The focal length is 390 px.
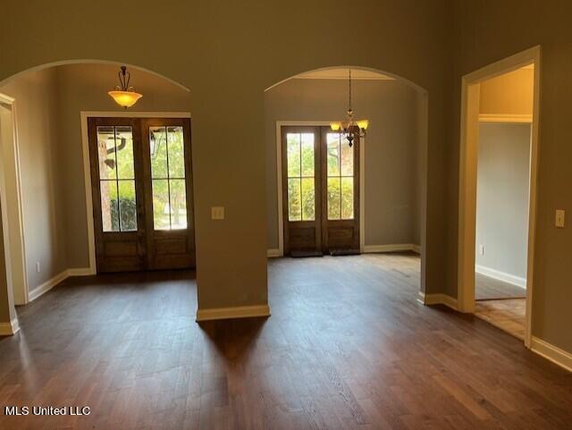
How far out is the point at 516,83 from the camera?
4527 mm

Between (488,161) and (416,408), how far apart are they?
4.24 meters

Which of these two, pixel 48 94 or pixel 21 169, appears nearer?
pixel 21 169

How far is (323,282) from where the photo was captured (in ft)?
18.1

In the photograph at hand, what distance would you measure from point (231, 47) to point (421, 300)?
3.43 meters

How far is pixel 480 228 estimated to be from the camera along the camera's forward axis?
5.74 m

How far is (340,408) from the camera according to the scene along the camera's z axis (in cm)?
242

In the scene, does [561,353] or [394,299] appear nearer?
[561,353]

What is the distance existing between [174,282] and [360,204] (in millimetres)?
3842

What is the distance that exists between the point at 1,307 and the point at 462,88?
5.04m

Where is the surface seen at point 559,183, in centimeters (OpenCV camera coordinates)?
(205, -24, 294)

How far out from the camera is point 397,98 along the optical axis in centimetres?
757

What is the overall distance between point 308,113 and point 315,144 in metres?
0.59

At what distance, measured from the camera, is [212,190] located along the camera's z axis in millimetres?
3936

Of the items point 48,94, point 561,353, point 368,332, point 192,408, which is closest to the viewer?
point 192,408

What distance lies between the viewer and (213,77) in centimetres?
386

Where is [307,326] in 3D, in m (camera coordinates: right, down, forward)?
(0.21, 1.09, 3.81)

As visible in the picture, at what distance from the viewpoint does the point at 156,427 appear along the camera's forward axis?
227 centimetres

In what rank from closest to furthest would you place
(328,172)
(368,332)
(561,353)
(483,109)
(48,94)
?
(561,353) → (368,332) → (483,109) → (48,94) → (328,172)

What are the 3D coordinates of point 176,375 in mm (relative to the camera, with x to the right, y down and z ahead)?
(-804, 1181, 2871)

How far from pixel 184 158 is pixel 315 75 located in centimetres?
288

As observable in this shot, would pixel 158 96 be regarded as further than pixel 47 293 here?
Yes

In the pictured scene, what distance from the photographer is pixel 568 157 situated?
2.84 metres
